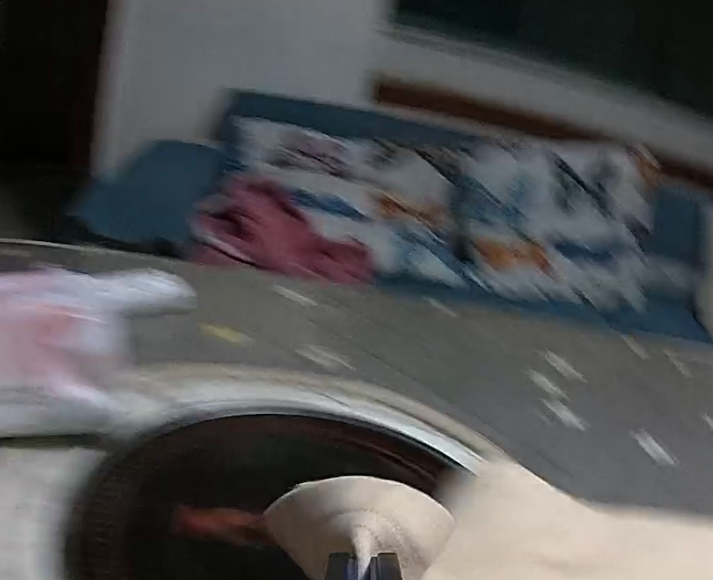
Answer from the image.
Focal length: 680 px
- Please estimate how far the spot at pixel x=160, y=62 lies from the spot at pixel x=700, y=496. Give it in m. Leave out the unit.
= 1.915
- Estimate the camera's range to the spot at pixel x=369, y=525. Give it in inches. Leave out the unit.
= 6.7
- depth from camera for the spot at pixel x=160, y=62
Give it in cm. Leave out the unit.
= 191.1
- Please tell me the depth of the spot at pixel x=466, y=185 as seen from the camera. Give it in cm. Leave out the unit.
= 187.9
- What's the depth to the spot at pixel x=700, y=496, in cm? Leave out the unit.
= 38.7
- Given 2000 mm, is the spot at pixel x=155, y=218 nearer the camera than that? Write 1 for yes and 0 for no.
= 1
